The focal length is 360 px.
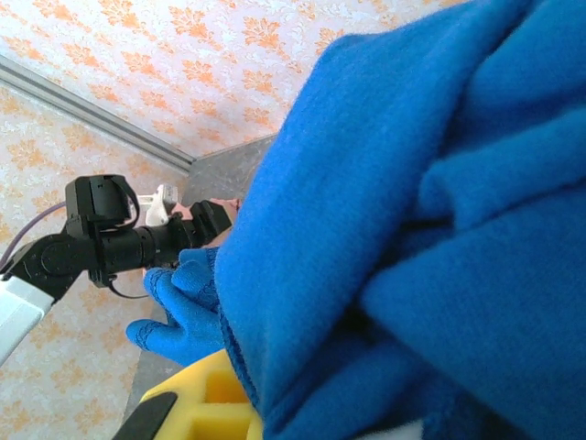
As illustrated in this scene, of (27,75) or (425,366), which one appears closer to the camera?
(425,366)

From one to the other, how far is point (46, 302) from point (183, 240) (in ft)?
0.571

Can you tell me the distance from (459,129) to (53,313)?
764mm

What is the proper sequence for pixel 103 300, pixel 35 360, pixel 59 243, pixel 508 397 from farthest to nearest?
pixel 103 300 → pixel 35 360 → pixel 59 243 → pixel 508 397

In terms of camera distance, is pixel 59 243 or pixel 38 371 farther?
pixel 38 371

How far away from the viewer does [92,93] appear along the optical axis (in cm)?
65.1

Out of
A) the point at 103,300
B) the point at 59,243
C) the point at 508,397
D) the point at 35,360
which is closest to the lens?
the point at 508,397

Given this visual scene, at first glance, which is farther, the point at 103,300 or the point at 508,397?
the point at 103,300

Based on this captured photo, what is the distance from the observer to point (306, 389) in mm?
57

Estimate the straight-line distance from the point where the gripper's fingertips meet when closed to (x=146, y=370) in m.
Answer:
0.672

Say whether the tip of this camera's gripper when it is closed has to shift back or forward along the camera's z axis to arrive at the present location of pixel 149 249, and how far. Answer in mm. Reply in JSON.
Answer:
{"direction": "forward", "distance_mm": 378}

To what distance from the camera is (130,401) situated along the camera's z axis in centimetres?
66.0

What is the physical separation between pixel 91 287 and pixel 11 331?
340 millimetres

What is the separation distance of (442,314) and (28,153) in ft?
2.524

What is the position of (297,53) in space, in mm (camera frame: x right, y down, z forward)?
(1, -214, 468)

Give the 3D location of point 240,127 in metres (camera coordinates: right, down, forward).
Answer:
(-0.106, -0.167, 0.671)

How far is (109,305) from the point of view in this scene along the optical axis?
70.7 cm

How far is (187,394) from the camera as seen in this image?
0.205 feet

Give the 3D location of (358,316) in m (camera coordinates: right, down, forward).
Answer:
(0.010, 0.016, 0.058)

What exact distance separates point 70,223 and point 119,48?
0.271 m

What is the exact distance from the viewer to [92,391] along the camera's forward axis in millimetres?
670

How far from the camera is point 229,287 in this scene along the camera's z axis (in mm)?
66

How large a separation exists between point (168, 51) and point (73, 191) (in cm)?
23.6

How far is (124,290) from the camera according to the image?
728 millimetres

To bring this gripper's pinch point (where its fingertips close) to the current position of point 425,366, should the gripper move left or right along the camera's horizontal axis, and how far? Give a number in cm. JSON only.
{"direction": "right", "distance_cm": 1.9}

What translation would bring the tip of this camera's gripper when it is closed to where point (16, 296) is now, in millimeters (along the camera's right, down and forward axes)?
(-288, 47, 271)

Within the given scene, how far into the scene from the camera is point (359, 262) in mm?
54
